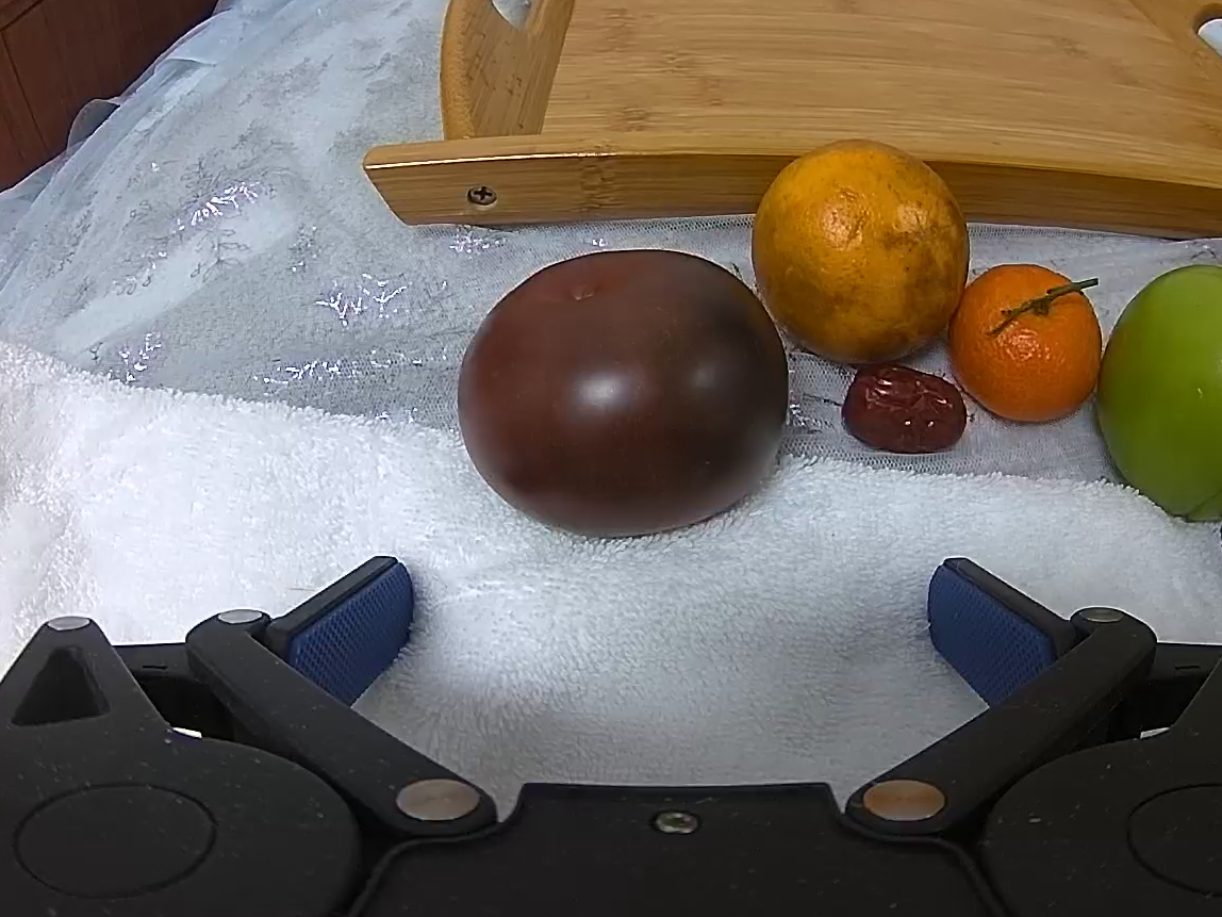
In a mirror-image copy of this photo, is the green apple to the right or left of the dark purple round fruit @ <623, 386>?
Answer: left
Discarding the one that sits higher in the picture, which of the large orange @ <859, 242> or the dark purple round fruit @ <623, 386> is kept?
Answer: the dark purple round fruit
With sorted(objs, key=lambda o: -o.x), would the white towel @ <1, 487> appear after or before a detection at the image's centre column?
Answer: after
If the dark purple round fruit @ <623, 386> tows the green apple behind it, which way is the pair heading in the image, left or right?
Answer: left
